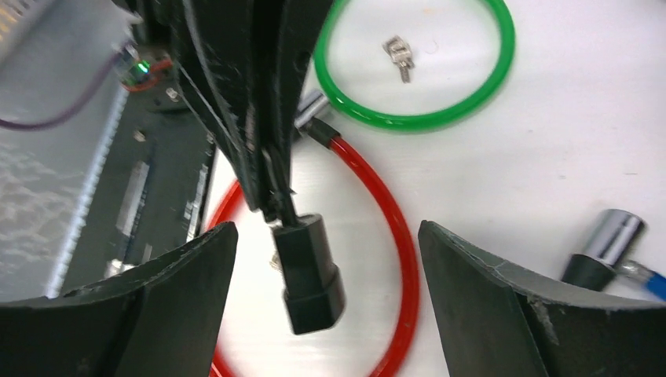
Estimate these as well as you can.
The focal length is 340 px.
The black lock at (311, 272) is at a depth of 15 cm.
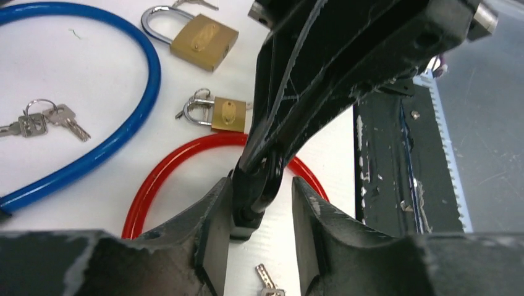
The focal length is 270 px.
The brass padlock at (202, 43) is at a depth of 28 cm.
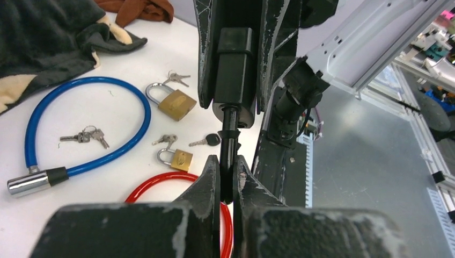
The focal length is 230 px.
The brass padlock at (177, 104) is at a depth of 46 cm.
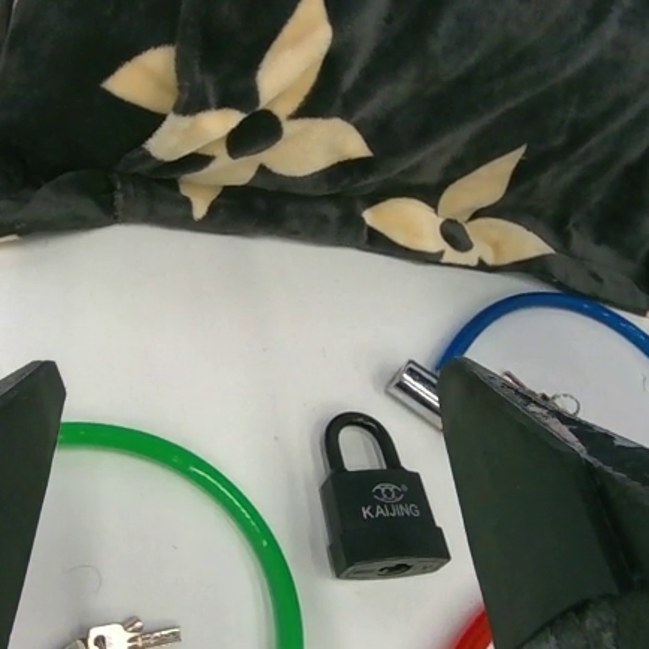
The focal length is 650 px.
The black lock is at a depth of 30 cm.
